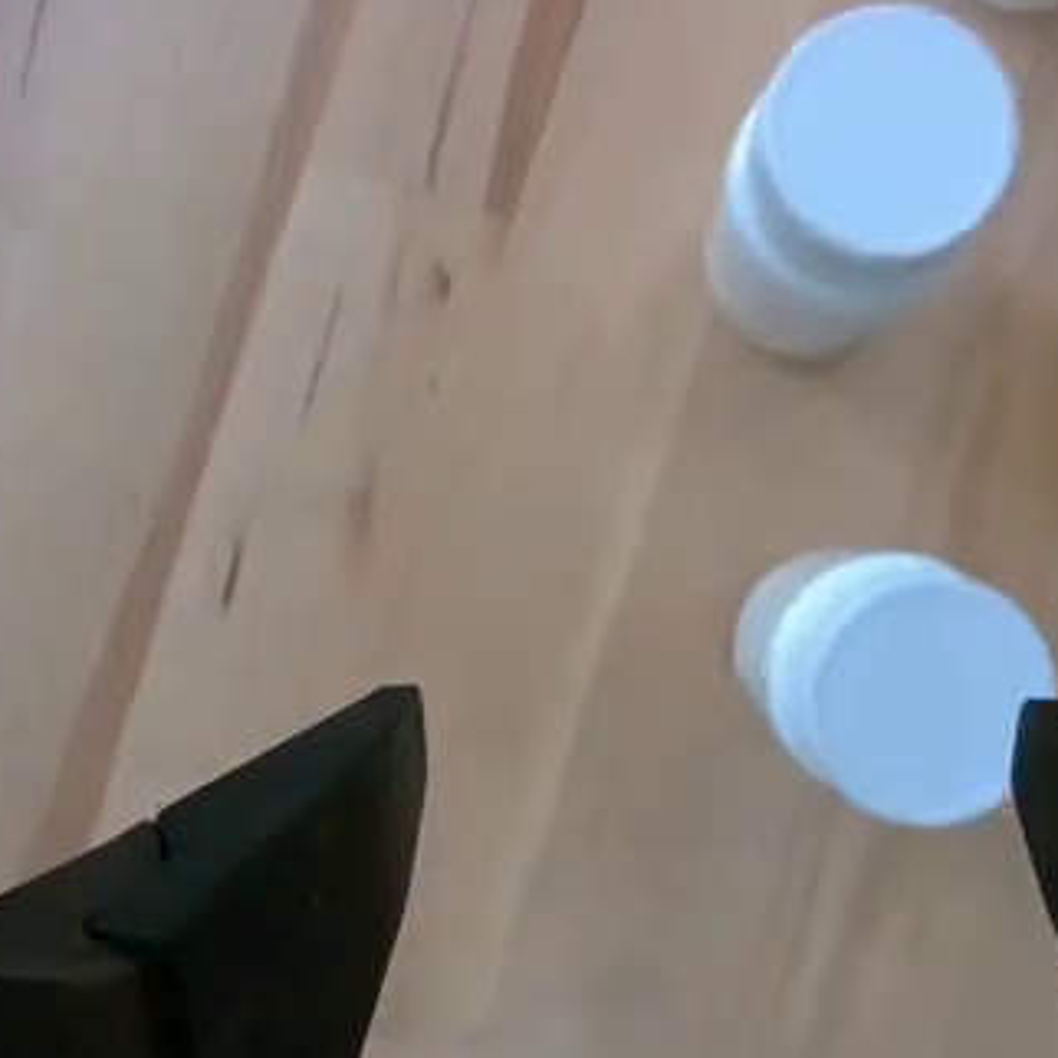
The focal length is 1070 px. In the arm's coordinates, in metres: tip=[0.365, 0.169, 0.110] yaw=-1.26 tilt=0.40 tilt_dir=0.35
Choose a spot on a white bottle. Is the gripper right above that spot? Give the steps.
White bottle: at (878, 136)
Going straight down, the gripper lands at: (706, 691)
Gap right in the image ≈ 0.021 m
Gap up in the image ≈ 0.079 m
Image right, in the arm's axes = (cos(yaw), sin(yaw)) = (cos(-1.26), sin(-1.26)) = (0.306, -0.952)
Image up, in the arm's axes = (-sin(yaw), cos(yaw)) = (0.952, 0.306)
Move = gap right · image right + gap up · image up = 0.021 · (0.306, -0.952) + 0.079 · (0.952, 0.306) = (0.082, 0.004) m
Goal = tip + move = (0.365, 0.169) + (0.082, 0.004) = (0.447, 0.173) m
Length of the move = √(0.082² + 0.004²) = 0.082 m
Lined up (within 0.02 m)? 0.082 ≥ 0.02, so no
